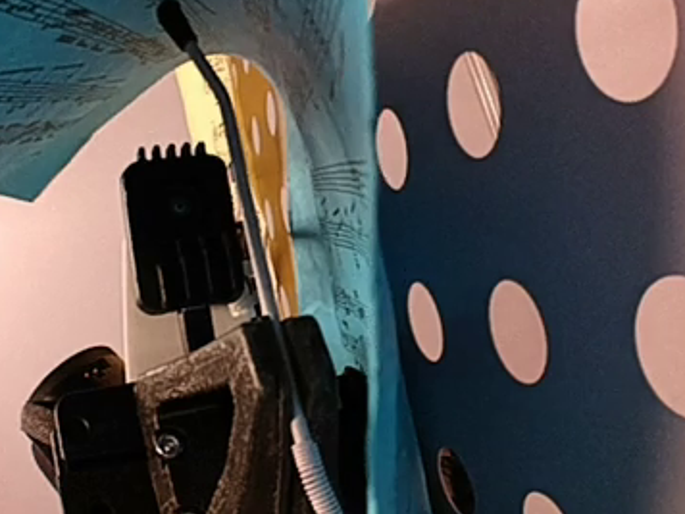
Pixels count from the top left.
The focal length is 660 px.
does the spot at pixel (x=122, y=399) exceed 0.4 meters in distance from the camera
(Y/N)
N

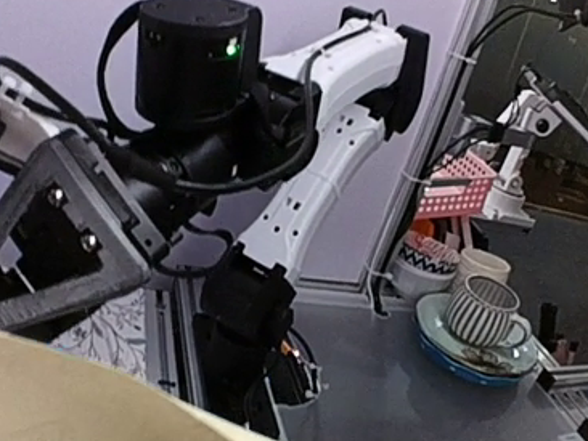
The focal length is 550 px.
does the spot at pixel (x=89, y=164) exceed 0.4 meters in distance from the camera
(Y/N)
N

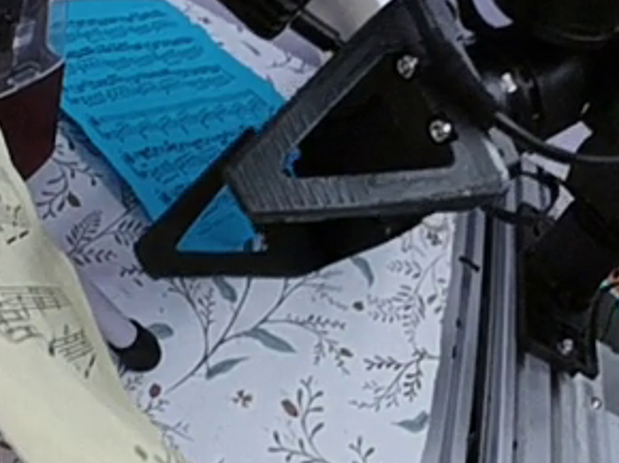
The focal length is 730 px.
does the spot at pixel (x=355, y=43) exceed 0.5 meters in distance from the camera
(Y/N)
N

